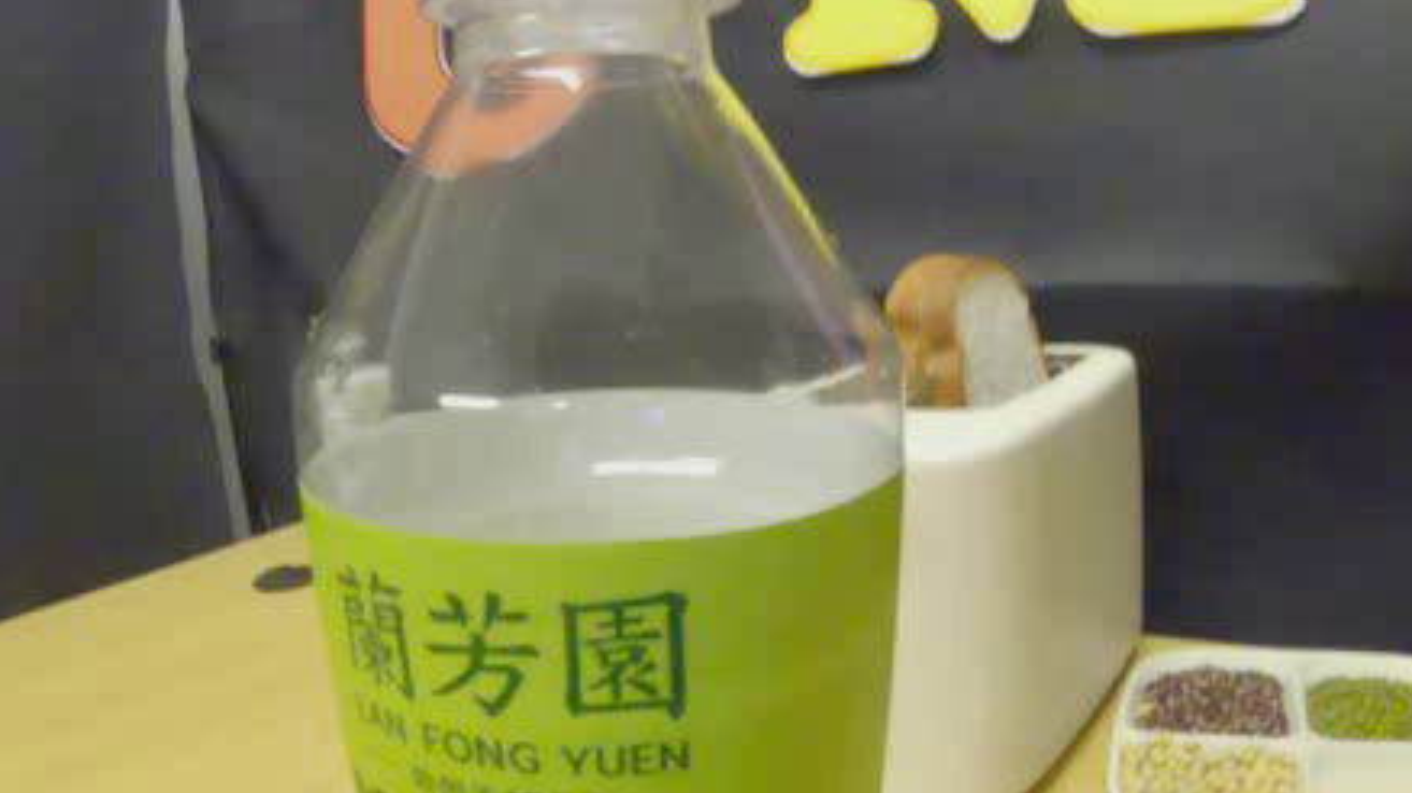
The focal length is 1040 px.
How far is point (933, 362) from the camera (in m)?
0.387
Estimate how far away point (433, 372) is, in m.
0.086
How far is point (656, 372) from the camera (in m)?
0.085
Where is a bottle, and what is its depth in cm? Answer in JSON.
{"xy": [604, 352], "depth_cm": 8.5}
